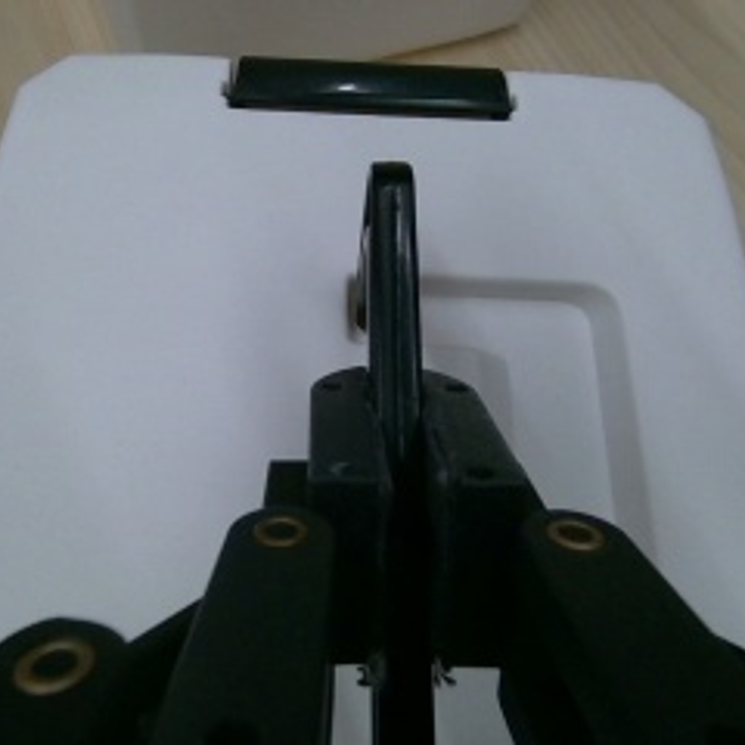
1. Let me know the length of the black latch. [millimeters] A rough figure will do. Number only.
69
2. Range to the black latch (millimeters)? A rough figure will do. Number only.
163
